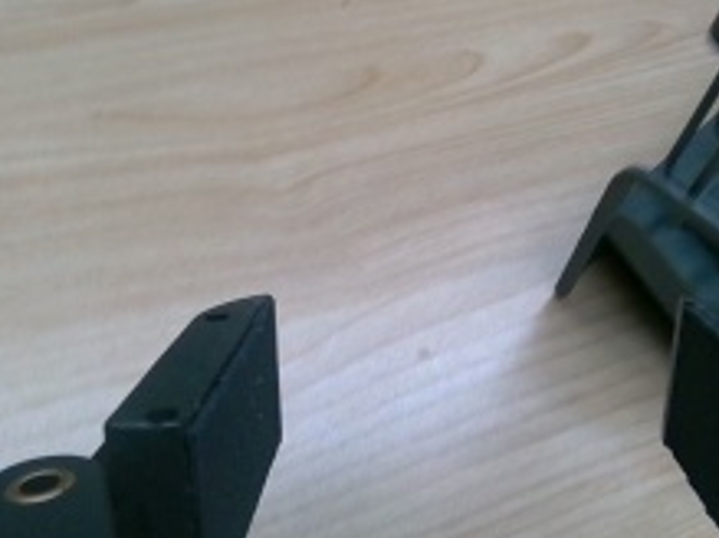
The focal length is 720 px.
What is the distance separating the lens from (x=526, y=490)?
0.18m

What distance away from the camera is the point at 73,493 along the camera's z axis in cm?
6.6

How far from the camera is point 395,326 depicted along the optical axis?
8.14 inches

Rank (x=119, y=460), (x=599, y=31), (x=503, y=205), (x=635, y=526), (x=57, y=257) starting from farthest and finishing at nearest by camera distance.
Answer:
1. (x=599, y=31)
2. (x=503, y=205)
3. (x=57, y=257)
4. (x=635, y=526)
5. (x=119, y=460)

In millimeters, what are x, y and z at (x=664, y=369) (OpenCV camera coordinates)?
(91, 30, 206)

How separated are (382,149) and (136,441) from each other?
0.608 feet

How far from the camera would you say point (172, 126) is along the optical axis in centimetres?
24.3

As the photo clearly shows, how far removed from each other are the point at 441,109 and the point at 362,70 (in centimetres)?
3.3

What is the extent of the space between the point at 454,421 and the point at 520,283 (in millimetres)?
52

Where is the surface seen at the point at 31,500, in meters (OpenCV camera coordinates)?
(-0.030, 0.021, 0.066)

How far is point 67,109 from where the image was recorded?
24.3 cm

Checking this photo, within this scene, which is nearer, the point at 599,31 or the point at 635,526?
the point at 635,526

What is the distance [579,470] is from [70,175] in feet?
0.57

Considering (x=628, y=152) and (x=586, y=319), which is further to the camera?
(x=628, y=152)

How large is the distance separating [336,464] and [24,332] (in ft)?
0.30

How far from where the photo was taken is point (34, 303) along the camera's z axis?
20.1 cm

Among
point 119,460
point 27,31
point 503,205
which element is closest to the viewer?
point 119,460

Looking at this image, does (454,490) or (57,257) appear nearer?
(454,490)

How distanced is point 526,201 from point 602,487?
0.320ft

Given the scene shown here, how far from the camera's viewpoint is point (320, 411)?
19.0 centimetres

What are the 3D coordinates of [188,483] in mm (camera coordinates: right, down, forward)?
(-17, 22, 72)

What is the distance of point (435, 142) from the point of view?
24.9cm

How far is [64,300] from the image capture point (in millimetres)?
203
